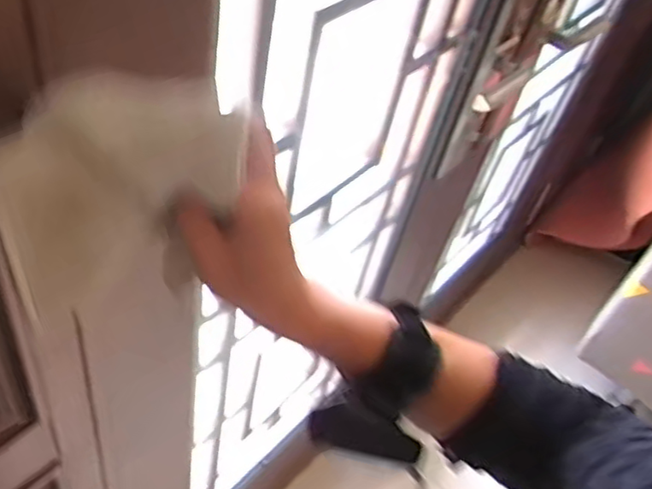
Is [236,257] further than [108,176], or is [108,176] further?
[236,257]

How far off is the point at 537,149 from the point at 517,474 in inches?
52.83

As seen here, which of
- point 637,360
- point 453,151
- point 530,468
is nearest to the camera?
point 530,468

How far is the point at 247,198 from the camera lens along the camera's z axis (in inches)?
12.34

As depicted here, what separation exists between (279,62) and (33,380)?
1.500 ft

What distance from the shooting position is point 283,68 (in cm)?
74.8

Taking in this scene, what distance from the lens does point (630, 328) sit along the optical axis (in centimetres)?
159.7

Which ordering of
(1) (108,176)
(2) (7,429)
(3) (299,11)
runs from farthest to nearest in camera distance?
1. (3) (299,11)
2. (2) (7,429)
3. (1) (108,176)

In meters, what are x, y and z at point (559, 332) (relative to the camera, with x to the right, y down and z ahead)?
(0.781, 0.305, 2.366)

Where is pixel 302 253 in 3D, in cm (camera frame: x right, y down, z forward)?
(-4.3, 1.5, 105.8)

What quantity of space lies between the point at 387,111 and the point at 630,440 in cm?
52.4

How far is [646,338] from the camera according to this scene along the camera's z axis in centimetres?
158.8

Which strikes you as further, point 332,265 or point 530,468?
point 332,265

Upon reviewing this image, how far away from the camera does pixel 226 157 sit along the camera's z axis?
291 millimetres

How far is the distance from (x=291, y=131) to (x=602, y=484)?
419mm

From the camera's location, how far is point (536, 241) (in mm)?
2178

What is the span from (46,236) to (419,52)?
60.6cm

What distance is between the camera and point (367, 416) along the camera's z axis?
14.92 inches

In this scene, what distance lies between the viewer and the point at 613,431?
1.249 feet

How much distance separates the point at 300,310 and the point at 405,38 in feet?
1.549

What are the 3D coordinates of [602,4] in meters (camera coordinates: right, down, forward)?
(0.547, -0.487, 1.407)

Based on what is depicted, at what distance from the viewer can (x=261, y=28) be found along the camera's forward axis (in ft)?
1.632

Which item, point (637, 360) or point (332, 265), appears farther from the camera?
point (637, 360)
